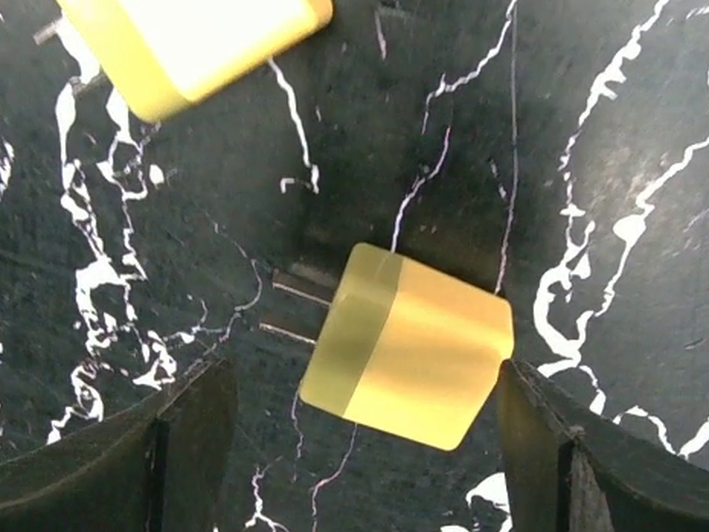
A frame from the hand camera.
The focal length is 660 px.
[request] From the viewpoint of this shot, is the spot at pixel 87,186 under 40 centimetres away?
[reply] yes
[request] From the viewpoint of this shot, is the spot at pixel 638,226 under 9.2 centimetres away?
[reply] no
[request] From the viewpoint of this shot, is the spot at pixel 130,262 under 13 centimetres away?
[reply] no
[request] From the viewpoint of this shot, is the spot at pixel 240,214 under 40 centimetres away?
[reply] yes
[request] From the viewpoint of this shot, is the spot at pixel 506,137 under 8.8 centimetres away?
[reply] no
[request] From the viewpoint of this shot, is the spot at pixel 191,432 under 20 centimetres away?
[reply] yes
